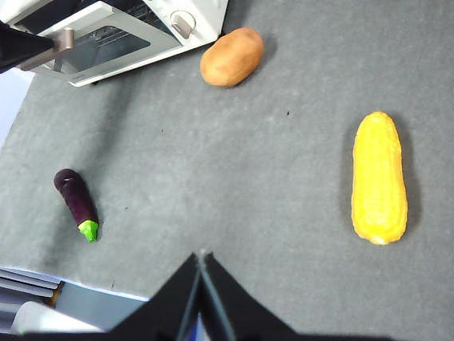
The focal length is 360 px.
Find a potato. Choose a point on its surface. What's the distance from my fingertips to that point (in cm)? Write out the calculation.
Where the fingertips would meet: at (203, 261), depth ≈ 13.4 cm
Potato: at (234, 56), depth ≈ 47.8 cm
Forward = object depth - fingertip depth = 47.8 - 13.4 = 34.4 cm
Right of the fingertips ≈ 4.0 cm
Down from the fingertips ≈ -20.4 cm
Straight-line distance = √(forward² + right² + down²) = √(34.4² + 4.0² + (-20.4)²) = 40.2 cm
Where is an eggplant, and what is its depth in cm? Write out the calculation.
Pixel: (68, 182)
Opposite edges: (69, 209), (90, 197)
Apparent span = √((90 - 69)² + (209 - 197)²) = 24 px
Physical span ≈ 3.8 cm
Depth = focal length · physical span / apparent span = 360 · 3.8 / 24 = 57.0 cm
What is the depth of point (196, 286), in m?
0.107
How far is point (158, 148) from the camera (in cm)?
56.7
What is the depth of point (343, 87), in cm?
42.2
